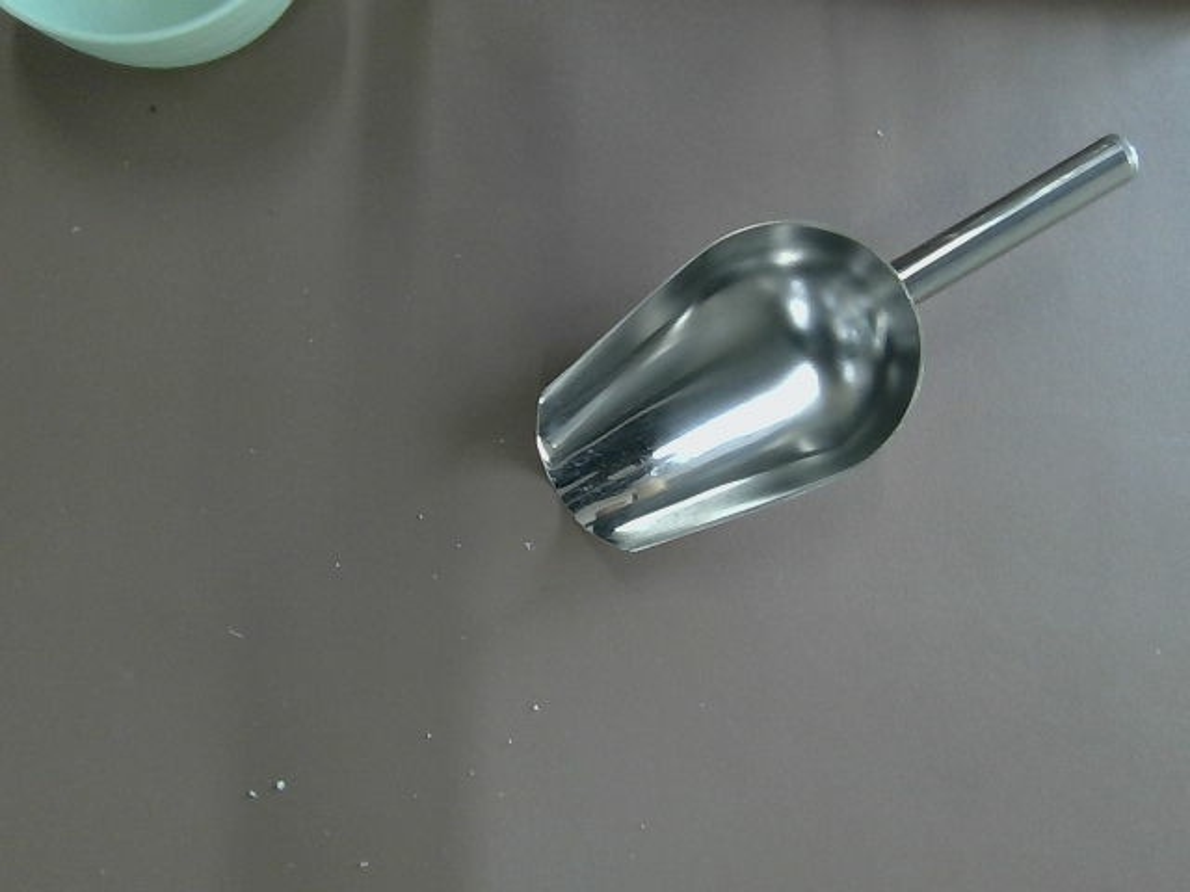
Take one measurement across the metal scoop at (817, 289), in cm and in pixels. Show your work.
Actual span: about 8.4 cm
Opposite edges: (763, 224), (910, 400)
Span in the image = sqrt((910 - 763)^2 + (400 - 224)^2) = 229 px
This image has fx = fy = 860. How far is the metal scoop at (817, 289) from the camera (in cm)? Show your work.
Depth = focal length * actual span / span in the image = 860 * 8.4 / 229 = 31.5 cm
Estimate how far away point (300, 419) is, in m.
0.345
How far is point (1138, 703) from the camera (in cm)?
34.8
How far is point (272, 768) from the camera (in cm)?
33.5
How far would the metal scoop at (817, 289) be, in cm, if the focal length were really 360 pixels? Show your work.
Depth = focal length * actual span / span in the image = 360 * 8.4 / 229 = 13.2 cm
